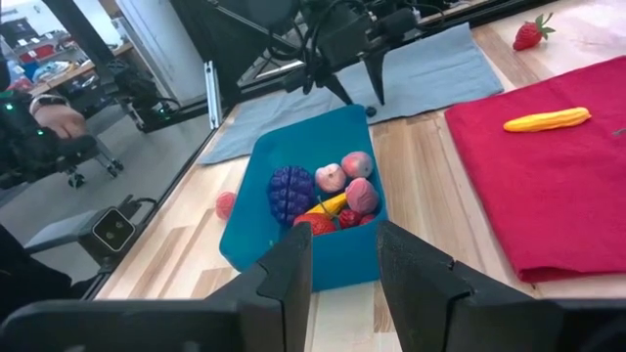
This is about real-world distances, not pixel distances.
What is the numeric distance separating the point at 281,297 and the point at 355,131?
309mm

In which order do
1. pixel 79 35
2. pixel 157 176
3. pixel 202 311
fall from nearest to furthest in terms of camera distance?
pixel 202 311 < pixel 79 35 < pixel 157 176

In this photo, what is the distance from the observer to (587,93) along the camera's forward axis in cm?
30.9

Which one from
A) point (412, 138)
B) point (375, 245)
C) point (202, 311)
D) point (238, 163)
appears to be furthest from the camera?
point (238, 163)

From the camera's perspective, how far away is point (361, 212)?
28.5 centimetres

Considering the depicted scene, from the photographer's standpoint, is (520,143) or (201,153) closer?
(520,143)

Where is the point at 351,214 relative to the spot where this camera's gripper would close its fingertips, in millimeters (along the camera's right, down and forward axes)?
(23, 14, 176)

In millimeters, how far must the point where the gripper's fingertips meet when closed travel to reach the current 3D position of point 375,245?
114

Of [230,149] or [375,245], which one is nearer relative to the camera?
[375,245]

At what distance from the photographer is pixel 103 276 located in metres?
0.38

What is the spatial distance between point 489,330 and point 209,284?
297mm

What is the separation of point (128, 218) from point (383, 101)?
378 millimetres

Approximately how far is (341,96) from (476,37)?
28.4cm

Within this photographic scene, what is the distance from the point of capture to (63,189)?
3.37 meters

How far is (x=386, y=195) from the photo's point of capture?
0.31 m

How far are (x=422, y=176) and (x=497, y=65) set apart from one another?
0.24 m

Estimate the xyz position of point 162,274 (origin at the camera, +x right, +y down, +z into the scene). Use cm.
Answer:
(-16.3, 10.4, 34.3)

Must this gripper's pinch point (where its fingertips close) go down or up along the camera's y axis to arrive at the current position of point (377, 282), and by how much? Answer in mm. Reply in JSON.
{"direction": "down", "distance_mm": 61}

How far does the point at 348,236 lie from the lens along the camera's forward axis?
0.21 metres

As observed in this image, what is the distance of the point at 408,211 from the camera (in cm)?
28.6

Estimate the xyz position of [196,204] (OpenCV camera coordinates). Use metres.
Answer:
(-0.161, 0.037, 0.437)

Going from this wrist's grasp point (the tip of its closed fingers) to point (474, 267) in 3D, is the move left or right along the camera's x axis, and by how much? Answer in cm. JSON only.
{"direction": "right", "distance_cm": 10.2}

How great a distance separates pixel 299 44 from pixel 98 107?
3752 millimetres

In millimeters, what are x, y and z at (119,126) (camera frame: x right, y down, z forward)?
(-2341, -620, 3829)

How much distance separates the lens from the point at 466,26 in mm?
525

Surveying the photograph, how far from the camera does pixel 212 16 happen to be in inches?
25.08

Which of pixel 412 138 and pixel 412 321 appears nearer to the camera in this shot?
pixel 412 321
